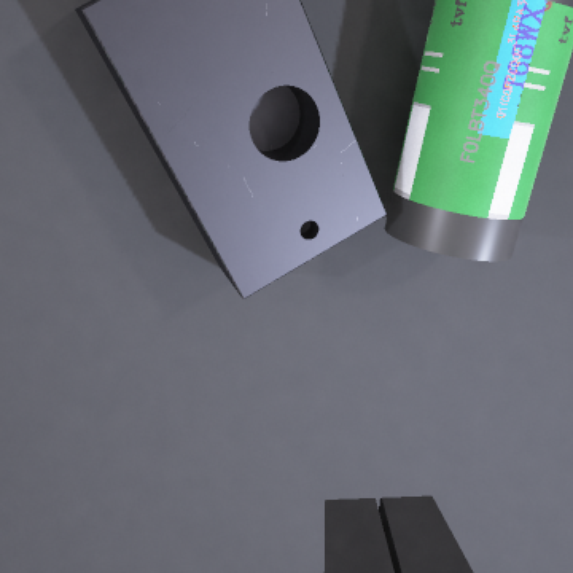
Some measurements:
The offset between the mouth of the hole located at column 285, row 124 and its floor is 1.8 centimeters.
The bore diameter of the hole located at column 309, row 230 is 0.7 centimeters.
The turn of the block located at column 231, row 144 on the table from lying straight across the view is 65 degrees.
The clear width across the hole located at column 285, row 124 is 2.3 centimeters.
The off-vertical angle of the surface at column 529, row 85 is 87 degrees.
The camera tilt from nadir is 29 degrees.
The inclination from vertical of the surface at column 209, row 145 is 90 degrees.
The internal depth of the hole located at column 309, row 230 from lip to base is 0.8 centimeters.
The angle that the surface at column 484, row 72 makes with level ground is 39 degrees.
